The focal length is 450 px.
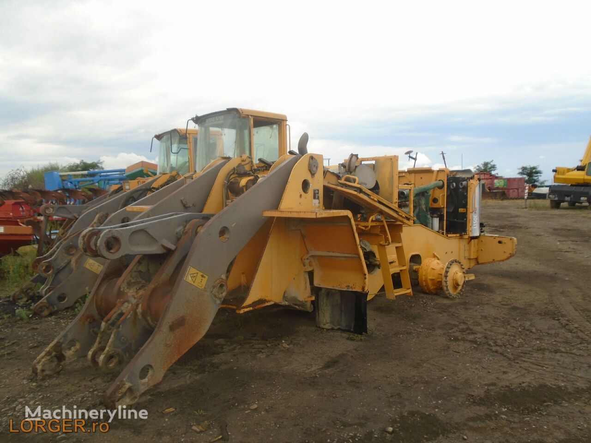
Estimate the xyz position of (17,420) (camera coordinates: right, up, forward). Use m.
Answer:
(-1.97, -1.41, 3.19)

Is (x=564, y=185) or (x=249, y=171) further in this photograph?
(x=564, y=185)

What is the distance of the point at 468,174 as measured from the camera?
25.2ft

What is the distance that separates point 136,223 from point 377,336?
2900mm

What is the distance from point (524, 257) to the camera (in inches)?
407

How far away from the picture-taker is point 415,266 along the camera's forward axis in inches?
269

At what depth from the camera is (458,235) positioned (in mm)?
7488

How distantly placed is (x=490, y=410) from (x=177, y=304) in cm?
245

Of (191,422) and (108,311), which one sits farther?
(108,311)

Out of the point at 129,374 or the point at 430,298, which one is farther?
the point at 430,298

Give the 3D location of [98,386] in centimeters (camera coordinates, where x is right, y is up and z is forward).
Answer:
(-159, -133, 364)

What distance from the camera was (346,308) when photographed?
500cm

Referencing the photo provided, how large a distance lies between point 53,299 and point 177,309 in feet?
11.0

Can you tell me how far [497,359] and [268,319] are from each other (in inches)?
99.9

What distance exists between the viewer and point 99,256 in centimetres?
315

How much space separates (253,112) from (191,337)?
338 cm

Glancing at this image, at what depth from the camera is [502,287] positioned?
24.8 feet

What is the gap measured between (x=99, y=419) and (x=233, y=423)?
95cm

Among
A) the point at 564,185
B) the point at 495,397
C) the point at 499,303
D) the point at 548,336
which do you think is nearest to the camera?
the point at 495,397

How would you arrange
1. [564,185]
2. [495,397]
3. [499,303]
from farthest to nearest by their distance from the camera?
[564,185] → [499,303] → [495,397]

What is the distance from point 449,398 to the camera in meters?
3.54

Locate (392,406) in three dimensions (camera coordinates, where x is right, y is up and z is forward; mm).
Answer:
(732, -1400, 3404)

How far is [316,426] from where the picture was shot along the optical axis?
122 inches
